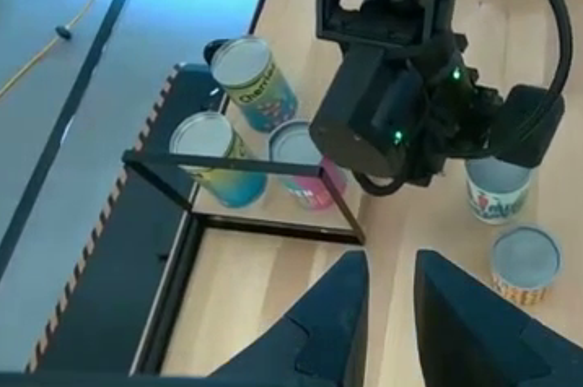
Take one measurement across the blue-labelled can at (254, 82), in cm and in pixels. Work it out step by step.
True size ≈ 6.2 cm
Edge pixels: (229, 98), (277, 68)
Size in pixels = √((277 - 229)² + (98 - 68)²) = 57 px
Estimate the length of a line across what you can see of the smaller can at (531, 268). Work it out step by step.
True size ≈ 6.0 cm
Edge pixels: (492, 248), (553, 279)
Size in pixels = √((553 - 492)² + (279 - 248)²) = 68 px
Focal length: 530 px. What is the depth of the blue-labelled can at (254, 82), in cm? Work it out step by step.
Distance = focal length × true size / size in pixels = 530 × 6.2 / 57 = 57.6 cm
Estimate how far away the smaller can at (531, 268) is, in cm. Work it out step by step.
Distance = focal length × true size / size in pixels = 530 × 6.0 / 68 = 46.8 cm
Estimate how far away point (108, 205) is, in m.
1.779
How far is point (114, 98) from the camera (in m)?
2.051
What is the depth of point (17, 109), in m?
2.159
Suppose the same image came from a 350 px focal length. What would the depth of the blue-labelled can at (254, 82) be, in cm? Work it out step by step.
Distance = focal length × true size / size in pixels = 350 × 6.2 / 57 = 38.1 cm
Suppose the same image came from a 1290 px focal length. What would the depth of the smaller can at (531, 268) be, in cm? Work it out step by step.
Distance = focal length × true size / size in pixels = 1290 × 6.0 / 68 = 113.8 cm
